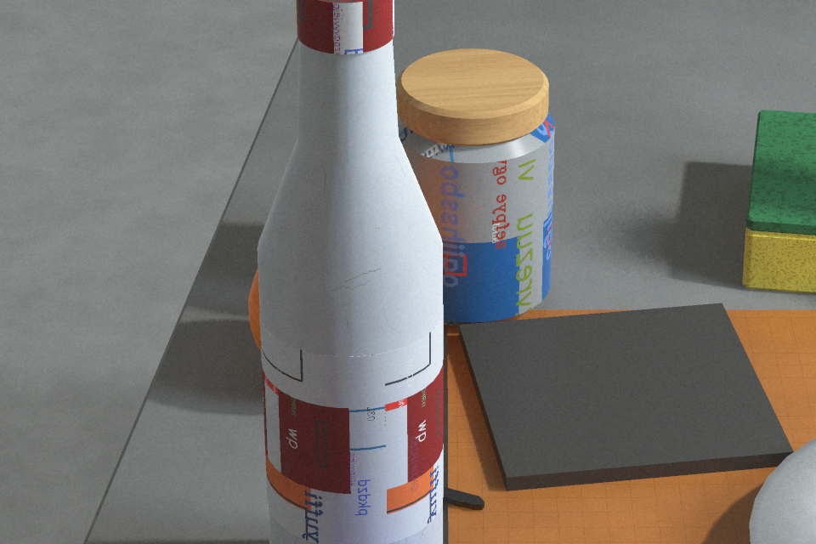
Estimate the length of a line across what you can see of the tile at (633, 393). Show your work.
Real size ≈ 10.9 cm
Endpoints: (481, 408), (760, 382)
Apparent size = √((760 - 481)² + (408 - 382)²) = 280 px
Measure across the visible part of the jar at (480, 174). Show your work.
Real size ≈ 11.0 cm
Endpoints: (467, 49), (497, 321)
Apparent size = √((497 - 467)² + (321 - 49)²) = 274 px
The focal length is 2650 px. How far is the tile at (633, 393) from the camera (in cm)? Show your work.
Distance from the camera = focal length · real size / apparent size = 2650 · 10.9 / 280 = 103.2 cm
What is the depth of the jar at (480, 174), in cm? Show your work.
Distance from the camera = focal length · real size / apparent size = 2650 · 11.0 / 274 = 106.4 cm
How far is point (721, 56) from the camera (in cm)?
129.1
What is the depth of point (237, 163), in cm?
300.8
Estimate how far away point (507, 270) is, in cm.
105.6
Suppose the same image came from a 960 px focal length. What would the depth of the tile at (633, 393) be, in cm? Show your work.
Distance from the camera = focal length · real size / apparent size = 960 · 10.9 / 280 = 37.4 cm
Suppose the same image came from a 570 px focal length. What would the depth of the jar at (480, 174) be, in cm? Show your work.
Distance from the camera = focal length · real size / apparent size = 570 · 11.0 / 274 = 22.9 cm
